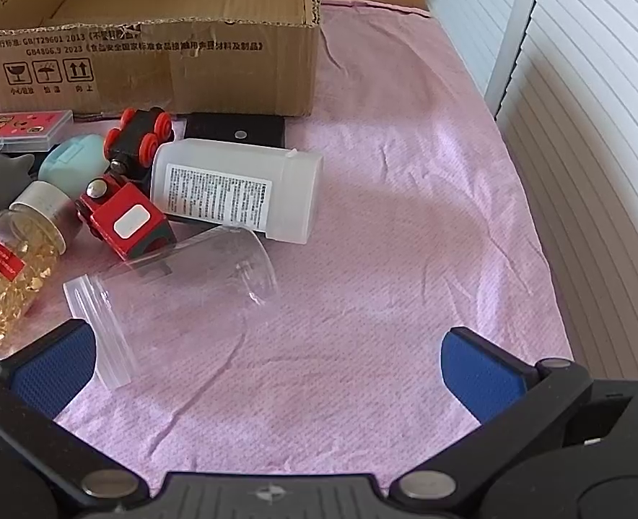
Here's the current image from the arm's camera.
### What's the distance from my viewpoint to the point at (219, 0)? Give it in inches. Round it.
18 in

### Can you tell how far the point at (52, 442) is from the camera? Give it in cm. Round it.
6 cm

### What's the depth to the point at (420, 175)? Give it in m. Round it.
0.35 m

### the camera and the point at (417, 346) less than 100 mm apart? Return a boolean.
False

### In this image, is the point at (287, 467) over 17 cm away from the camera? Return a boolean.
True

